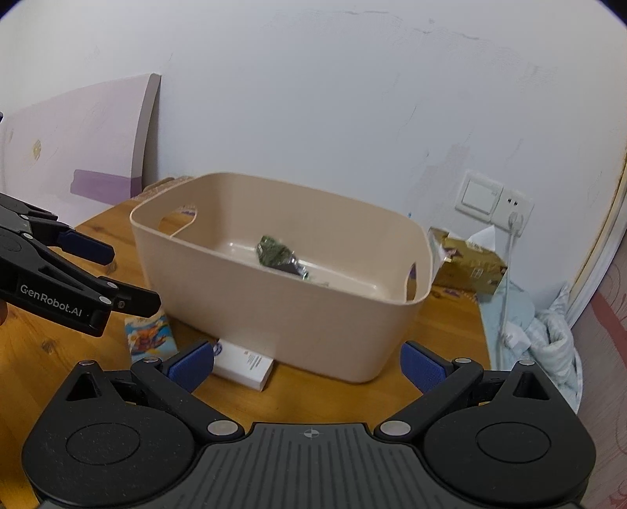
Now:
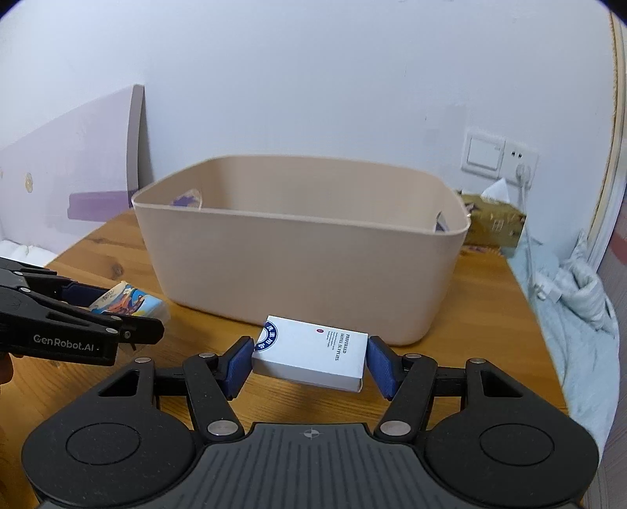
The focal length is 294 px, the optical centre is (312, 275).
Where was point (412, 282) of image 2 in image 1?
[365, 337]
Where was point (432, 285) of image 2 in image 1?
[383, 341]
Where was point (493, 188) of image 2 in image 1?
[480, 234]
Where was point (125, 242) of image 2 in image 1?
[121, 236]
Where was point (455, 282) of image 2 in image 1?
[421, 325]
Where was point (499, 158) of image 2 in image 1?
[493, 203]
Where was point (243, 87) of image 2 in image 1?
[255, 95]
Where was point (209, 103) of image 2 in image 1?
[221, 105]
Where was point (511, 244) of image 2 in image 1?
[488, 291]
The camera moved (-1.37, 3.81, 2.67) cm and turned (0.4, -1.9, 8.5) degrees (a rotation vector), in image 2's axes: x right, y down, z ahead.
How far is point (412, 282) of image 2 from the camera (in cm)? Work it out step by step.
Same point in image 1: (365, 337)
Lens distortion: small
Corrected for the turn = (365, 337) rotated by (-0.4, 1.9, -8.5) degrees = (384, 330)
Shift in y = 330 - 282 = 48 px
Pixels from centre = 330 - 275 = 55 px
Depth = (focal length * move down - pixels from centre * move ahead) / shift = (294 * 3.81 - 55 * 2.67) / 48 = (1120.14 - 146.85) / 48 = 973.29 / 48 = 20.3 cm
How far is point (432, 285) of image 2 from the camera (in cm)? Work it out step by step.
Same point in image 1: (383, 341)
Lens distortion: too large to triangulate
Estimated depth ≈ 19.6 cm
